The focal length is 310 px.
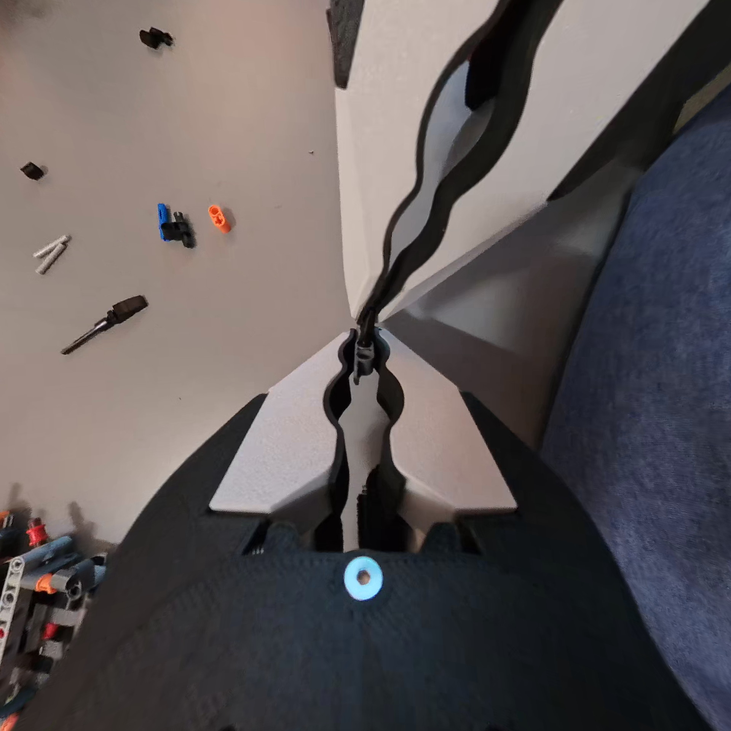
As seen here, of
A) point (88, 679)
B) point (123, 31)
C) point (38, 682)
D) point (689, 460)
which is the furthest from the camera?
point (123, 31)

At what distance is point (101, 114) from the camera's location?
0.212 meters

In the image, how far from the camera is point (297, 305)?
0.629ft

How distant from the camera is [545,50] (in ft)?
0.207

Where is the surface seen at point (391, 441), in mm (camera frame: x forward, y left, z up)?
(78, -7, -19)

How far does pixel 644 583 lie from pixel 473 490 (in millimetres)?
114

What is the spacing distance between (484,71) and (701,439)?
0.133 meters

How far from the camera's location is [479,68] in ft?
0.304

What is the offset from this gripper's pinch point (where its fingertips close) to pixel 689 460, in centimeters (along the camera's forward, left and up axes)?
(-4.9, -10.8, -4.7)

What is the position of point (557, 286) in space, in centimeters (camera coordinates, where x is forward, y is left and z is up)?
(18.6, -11.7, 4.8)

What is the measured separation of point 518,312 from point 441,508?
157 millimetres

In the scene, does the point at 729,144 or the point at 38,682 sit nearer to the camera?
the point at 729,144

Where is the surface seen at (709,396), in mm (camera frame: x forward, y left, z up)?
(98, -110, -10)

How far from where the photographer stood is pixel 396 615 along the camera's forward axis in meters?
0.045

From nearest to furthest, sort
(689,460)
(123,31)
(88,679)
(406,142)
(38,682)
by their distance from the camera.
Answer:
(88,679), (406,142), (689,460), (38,682), (123,31)

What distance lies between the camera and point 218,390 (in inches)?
7.37

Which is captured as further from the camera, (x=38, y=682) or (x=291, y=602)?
(x=38, y=682)

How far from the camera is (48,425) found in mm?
188

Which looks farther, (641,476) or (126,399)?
(126,399)

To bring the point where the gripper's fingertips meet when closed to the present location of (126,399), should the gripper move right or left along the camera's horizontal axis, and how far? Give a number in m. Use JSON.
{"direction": "left", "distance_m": 0.147}

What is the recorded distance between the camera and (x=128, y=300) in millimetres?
190

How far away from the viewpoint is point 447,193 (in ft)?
0.279

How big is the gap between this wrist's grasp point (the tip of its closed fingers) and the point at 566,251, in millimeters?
140

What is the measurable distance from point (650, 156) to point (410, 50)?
22.4cm

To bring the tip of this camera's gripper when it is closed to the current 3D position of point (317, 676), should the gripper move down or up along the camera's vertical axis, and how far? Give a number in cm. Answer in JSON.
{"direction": "down", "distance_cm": 5.6}

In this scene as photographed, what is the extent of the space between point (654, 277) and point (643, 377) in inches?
1.64

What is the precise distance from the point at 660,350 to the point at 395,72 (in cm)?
12.8
